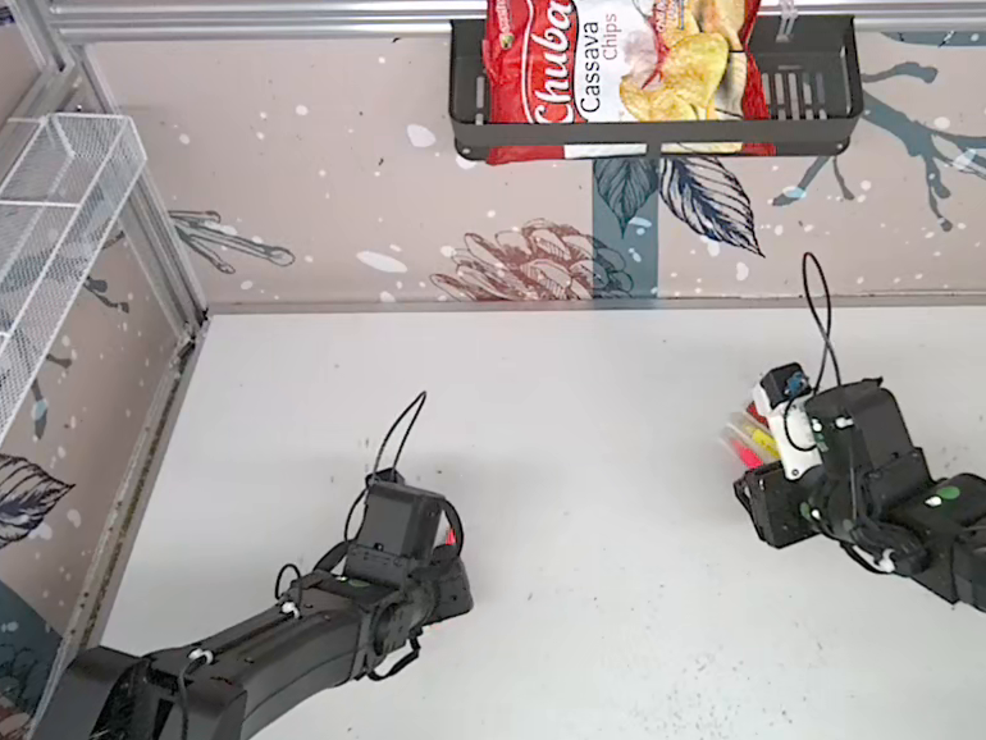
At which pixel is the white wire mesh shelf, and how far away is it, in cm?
(48, 210), 89.2 cm
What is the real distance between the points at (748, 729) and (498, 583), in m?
0.29
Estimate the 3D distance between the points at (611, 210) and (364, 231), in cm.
31.9
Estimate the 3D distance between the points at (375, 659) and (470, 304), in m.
0.67
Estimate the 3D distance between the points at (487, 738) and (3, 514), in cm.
51.4
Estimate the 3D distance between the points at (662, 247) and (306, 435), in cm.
50.5
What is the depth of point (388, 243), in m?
1.21
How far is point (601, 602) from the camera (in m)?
0.96
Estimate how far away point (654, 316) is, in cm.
127.6
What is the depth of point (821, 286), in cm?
74.2
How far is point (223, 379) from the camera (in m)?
1.17
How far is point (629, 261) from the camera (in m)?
1.23
